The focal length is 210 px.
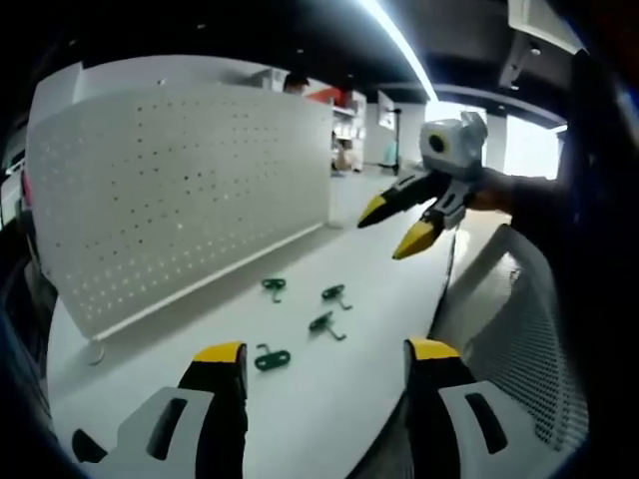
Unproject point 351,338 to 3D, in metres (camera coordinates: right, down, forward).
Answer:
(0.040, 0.129, 0.267)

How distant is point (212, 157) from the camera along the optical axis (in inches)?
12.27

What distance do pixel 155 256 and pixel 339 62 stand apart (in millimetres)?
4102

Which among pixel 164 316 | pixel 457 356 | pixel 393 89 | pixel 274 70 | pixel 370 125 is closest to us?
pixel 457 356

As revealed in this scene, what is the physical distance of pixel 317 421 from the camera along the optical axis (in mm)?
159

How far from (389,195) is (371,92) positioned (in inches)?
215.58

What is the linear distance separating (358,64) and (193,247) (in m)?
4.264

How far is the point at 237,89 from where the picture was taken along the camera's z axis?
295 mm

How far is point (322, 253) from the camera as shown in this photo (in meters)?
0.486

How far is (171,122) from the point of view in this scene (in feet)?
0.743

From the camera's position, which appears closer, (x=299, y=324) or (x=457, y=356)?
(x=457, y=356)

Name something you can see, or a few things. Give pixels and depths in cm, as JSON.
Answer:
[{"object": "pegboard", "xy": [180, 190], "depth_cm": 28.3}, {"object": "white table", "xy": [379, 289], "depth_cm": 36.4}]

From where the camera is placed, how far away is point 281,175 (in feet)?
1.503

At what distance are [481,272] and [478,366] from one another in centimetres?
15.2

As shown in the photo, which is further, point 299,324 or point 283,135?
point 283,135

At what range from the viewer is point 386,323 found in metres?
0.289

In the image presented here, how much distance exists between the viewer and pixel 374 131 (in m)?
4.680

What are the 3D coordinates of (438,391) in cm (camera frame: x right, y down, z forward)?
(4.4, 5.6, 5.6)
